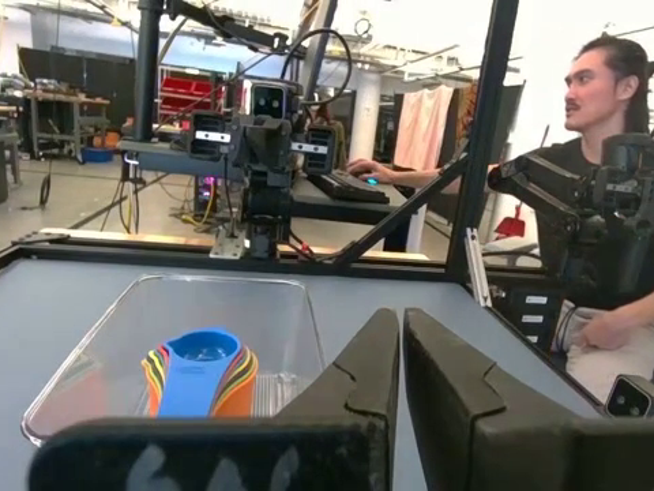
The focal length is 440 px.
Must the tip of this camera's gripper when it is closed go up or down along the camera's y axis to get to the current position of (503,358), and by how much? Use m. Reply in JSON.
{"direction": "down", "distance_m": 0.121}

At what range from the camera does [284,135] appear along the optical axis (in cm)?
55.3

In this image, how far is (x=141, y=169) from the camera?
3.937 feet

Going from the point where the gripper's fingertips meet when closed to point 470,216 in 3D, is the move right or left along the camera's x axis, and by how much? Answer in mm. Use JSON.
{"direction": "right", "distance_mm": 240}

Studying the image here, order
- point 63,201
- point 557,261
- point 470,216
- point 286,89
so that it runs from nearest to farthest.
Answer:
1. point 286,89
2. point 470,216
3. point 557,261
4. point 63,201

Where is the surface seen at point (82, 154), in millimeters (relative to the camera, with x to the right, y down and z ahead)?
(-2638, -982, 4979)

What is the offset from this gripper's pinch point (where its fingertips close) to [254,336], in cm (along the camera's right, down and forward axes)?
(-8.9, 6.9, 33.3)

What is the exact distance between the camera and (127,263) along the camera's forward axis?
0.721 meters

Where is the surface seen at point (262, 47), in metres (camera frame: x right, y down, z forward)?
(-0.182, -0.568, 1.282)

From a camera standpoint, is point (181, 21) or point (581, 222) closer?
point (581, 222)

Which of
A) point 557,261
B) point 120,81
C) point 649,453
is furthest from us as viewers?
point 120,81

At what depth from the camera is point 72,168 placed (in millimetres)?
5211

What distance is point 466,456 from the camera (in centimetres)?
5.8

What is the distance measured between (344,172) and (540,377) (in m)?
1.019

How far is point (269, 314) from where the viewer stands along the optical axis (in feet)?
1.435

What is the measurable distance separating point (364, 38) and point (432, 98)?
829 millimetres

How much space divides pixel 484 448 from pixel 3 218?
4.382m

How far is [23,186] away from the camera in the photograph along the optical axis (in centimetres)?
456.4

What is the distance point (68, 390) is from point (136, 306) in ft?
0.398

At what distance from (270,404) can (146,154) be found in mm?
912

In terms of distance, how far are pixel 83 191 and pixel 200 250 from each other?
15.201 ft

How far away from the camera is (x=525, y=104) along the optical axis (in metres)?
3.862

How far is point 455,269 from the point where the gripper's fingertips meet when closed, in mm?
726

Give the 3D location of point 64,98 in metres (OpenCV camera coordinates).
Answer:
(-2.667, -1.497, 4.705)

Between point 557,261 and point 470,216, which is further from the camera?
point 557,261

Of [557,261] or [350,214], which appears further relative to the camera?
[350,214]

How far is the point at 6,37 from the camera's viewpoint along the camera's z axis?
4452 mm
